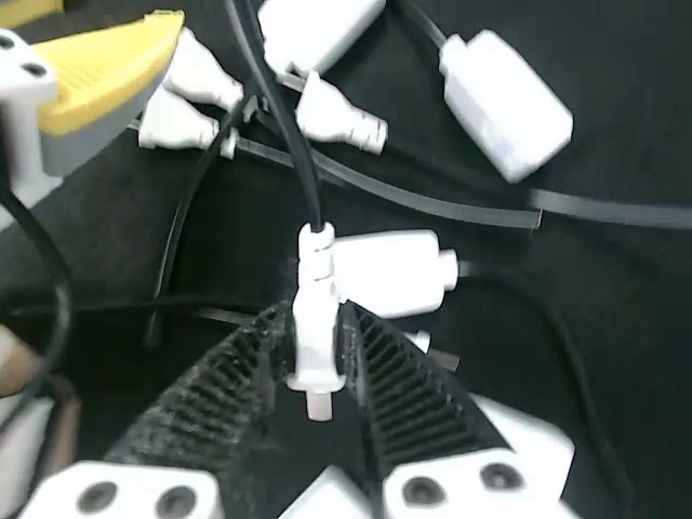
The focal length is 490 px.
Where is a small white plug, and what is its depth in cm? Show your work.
Position in the image: (501, 102)
Edges: (450, 38), (548, 159)
Apparent span = √((548 - 450)² + (159 - 38)²) = 156 px
Actual span ≈ 6.1 cm
Depth = focal length × actual span / apparent span = 490 × 6.1 / 156 = 19.2 cm
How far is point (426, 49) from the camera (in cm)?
21.1
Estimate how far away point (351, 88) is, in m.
0.212
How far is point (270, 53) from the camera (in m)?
0.198
